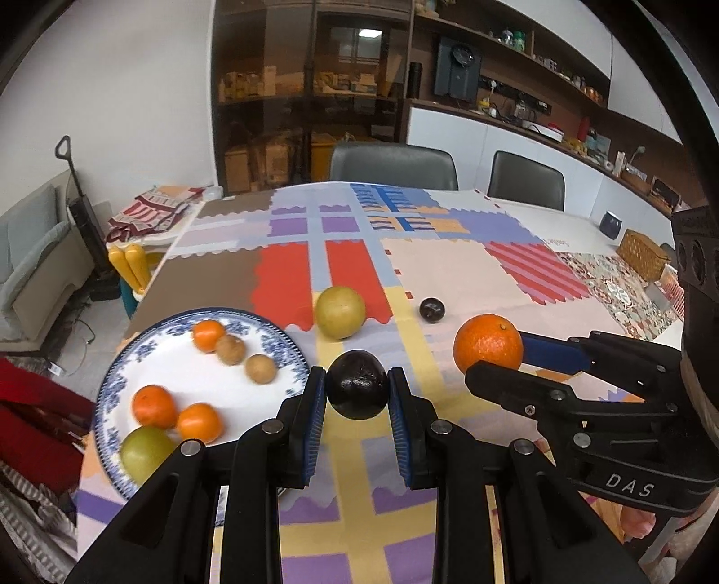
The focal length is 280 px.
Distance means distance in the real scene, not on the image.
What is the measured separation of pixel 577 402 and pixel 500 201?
0.754m

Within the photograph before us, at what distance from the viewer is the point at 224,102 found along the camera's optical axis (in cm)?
84.0

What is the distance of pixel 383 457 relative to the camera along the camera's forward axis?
0.608 feet

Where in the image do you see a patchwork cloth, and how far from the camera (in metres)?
(450,265), 0.387 metres

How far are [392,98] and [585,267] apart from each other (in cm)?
102.3

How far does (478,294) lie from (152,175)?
68.01 inches

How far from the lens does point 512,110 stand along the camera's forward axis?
1.220 m

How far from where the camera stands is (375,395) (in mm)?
109

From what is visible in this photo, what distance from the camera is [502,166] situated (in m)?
0.796

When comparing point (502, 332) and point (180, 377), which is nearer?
point (502, 332)

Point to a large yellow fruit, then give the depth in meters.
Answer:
(339, 312), 0.246 meters

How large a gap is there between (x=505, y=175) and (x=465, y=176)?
359 millimetres

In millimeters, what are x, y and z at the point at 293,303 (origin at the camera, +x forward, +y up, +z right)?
(304, 2, -71)

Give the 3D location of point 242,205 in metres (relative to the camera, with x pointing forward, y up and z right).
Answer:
(0.519, 0.211, -0.240)

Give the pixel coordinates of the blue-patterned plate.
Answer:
[113, 391]

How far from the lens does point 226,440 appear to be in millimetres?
177

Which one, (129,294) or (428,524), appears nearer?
(428,524)

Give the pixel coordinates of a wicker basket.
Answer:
[641, 254]

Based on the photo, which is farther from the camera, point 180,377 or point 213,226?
point 213,226

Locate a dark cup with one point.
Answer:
(611,223)

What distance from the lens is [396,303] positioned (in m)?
0.315

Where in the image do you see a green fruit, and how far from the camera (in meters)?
(146, 452), 0.121 meters

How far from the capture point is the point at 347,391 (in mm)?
107
